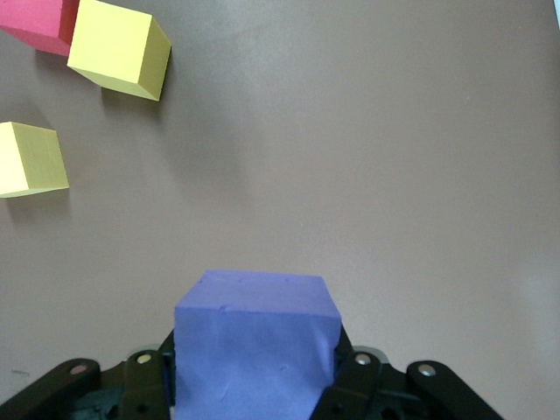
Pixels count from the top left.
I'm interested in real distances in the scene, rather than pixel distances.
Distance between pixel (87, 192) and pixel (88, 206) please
1.6 cm
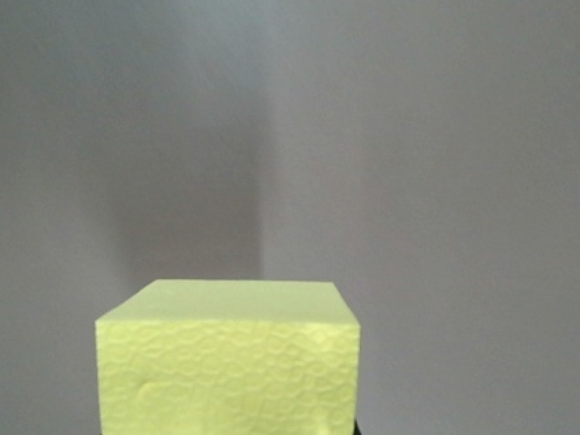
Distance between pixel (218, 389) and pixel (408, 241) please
17.1 cm
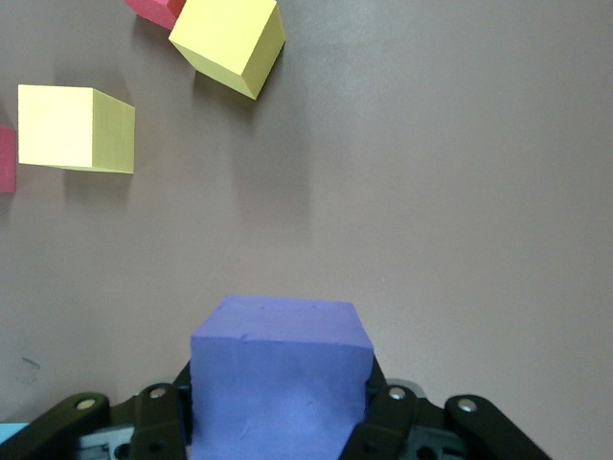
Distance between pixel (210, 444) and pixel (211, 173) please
26.2 cm
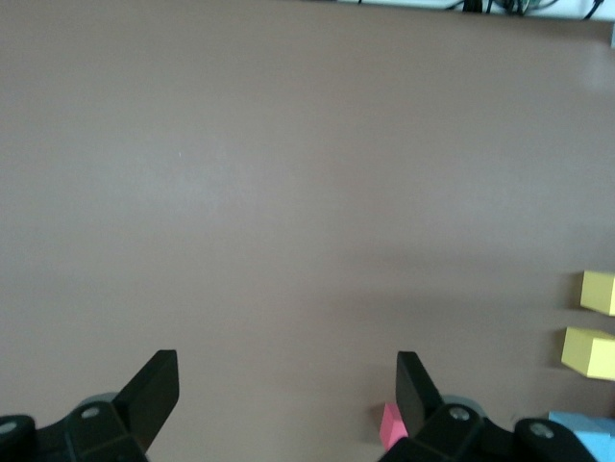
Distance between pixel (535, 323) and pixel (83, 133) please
84.3 cm
